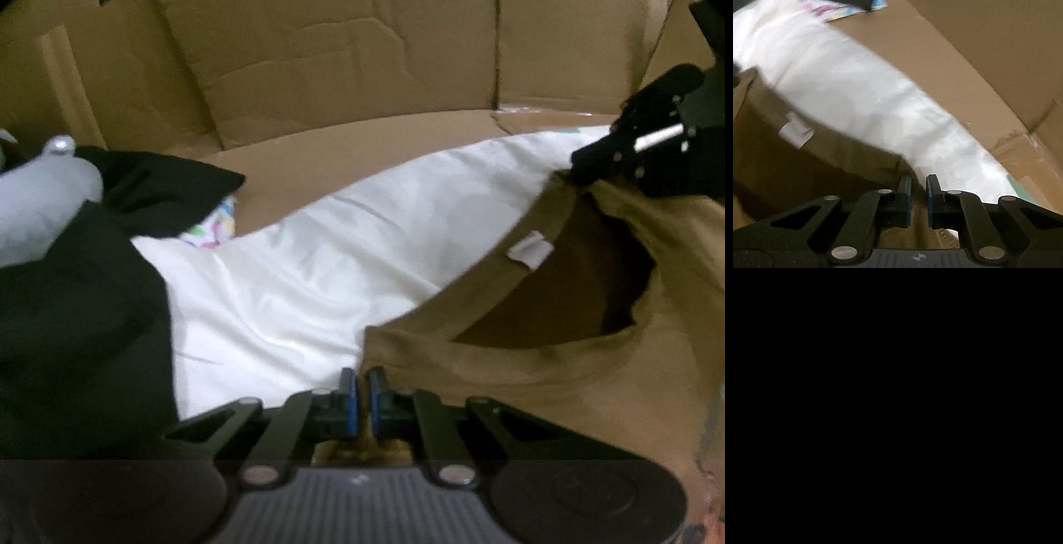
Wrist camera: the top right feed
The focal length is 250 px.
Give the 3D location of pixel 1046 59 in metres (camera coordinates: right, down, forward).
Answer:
(0.136, -0.068, 0.199)

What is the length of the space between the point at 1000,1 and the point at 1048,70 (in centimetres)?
9.3

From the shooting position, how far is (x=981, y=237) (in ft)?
0.204

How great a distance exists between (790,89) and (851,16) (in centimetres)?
17.1

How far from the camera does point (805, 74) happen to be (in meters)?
0.231

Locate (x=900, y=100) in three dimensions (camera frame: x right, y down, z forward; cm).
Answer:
(0.2, -3.0, 22.6)

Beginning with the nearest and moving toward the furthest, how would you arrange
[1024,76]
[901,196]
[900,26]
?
[901,196] → [1024,76] → [900,26]

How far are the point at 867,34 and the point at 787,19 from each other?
106 mm

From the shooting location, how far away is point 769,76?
22.7 cm

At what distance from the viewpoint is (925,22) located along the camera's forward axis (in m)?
0.340

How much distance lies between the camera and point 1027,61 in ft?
0.727

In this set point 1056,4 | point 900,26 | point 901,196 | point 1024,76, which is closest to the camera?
point 901,196

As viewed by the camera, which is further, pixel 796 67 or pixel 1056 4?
pixel 796 67

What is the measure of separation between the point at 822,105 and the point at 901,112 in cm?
6.9

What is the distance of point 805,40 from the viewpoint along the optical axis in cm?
25.9

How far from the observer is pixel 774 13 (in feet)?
0.855

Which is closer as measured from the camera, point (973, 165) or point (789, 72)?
point (973, 165)

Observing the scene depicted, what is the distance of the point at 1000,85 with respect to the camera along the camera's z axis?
25.9cm

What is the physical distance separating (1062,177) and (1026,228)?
7.23 inches

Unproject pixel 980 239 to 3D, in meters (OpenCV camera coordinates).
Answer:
(0.021, 0.028, 0.061)

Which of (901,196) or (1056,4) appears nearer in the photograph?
(901,196)

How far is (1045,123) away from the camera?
0.717 ft

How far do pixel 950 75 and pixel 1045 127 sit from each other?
0.117 meters
